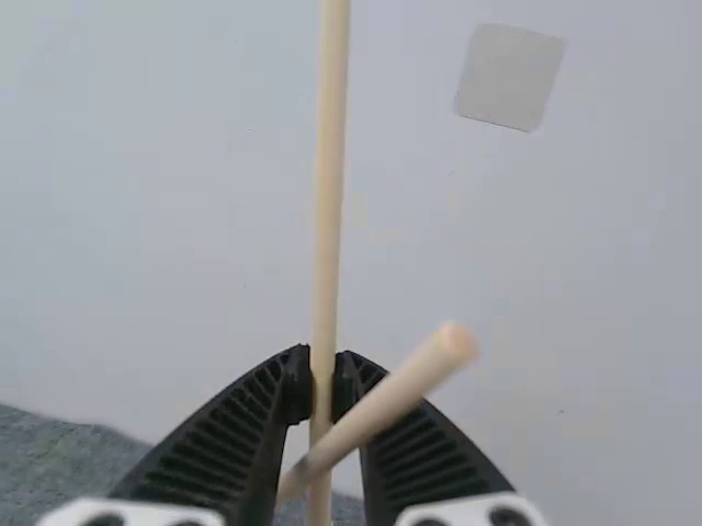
Query: Say the depth of the point at <137, 59>. Give it in m. Tell me briefly.
Result: Close to 0.360 m.
Query: ok so the point at <355, 49> and the point at <42, 403>, which one is further away from the camera in this shot
Answer in a sentence.
Result: The point at <42, 403> is farther.
Query: Camera-to-point at <649, 353> range, in m? Tell me briefly.
Result: Approximately 0.366 m.
Query: I need the actual distance from the point at <42, 403> to the point at <649, 353>, not the on-screen one. Give it in m. Tell me briefly.
Result: About 0.562 m.
Query: Report the depth value at the point at <97, 465>. Give it in m. Tell me briefly.
Result: 0.457 m from the camera.
